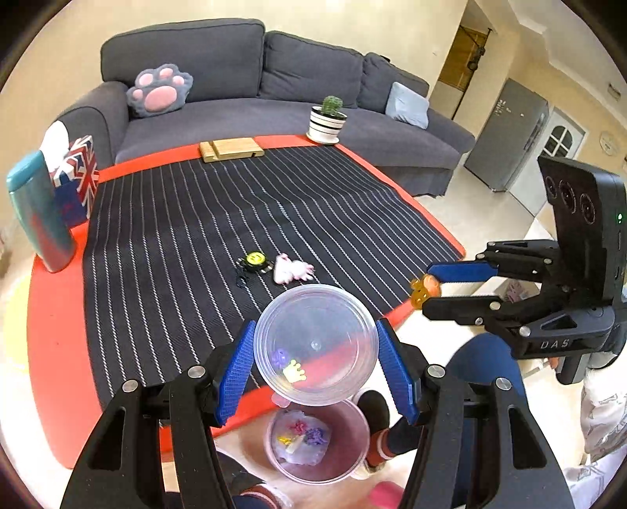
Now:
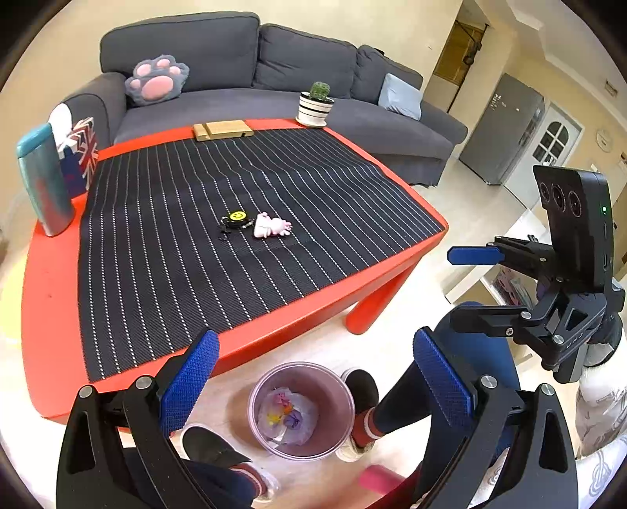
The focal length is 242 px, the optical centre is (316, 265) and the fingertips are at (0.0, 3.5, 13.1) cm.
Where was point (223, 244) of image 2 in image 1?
[241, 291]
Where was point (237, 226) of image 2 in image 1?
[256, 270]
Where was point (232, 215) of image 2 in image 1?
[250, 257]
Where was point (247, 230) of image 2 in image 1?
[266, 274]
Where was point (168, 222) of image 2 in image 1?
[179, 262]
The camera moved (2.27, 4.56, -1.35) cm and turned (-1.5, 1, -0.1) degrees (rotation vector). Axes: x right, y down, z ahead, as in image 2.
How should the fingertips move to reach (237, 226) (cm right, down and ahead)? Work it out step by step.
Match in image 1: (256, 270)
Lens distortion: small
With the camera's turn undone = (256, 270) rotated by (1.5, -1, 0.1) degrees = (252, 264)
Disparity in y = 264 - 226 = 38 px
Pixels from centre = 264 - 265 = -1 px
Depth = (focal length * move down - pixels from centre * move ahead) / disparity = (242 * 4.56 - (-1) * (-1.35)) / 38 = (1103.52 - 1.35) / 38 = 1102.17 / 38 = 29.0 cm
Right of the camera ~ -9.8 cm
Down from the camera ~ -4.8 cm
From the fingertips = (right, down, depth) - fingertips = (-9.8, -4.8, 29.0) - (0.0, 3.5, 13.1) = (-9.8, -8.3, 15.9) cm
Between the fingers? no
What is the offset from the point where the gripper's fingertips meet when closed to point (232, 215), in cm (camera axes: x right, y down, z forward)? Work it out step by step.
Match in image 1: (250, 257)
Lens distortion: too large to triangulate
Depth by eye ~ 28.3 cm
Right of the camera ~ -10.3 cm
Down from the camera ~ -6.2 cm
From the fingertips = (right, down, depth) - fingertips = (-10.3, -6.2, 28.3) - (0.0, 3.5, 13.1) = (-10.3, -9.7, 15.2) cm
Between the fingers? no
